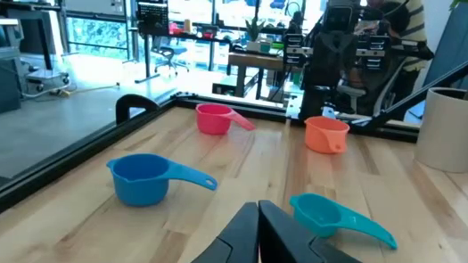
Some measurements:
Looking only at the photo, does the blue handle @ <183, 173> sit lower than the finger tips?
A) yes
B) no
B
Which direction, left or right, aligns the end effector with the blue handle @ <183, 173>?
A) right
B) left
B
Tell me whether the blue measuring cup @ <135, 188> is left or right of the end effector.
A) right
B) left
B
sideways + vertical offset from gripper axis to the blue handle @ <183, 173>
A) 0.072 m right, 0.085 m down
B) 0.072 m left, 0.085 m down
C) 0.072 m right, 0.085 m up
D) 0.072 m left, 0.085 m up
B
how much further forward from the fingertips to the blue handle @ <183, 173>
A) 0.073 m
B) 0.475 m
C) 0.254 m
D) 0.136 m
C
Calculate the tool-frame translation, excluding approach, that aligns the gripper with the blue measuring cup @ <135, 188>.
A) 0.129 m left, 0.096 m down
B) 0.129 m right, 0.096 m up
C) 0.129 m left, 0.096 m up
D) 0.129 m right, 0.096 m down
A
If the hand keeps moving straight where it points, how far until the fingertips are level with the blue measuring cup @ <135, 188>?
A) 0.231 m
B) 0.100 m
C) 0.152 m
A
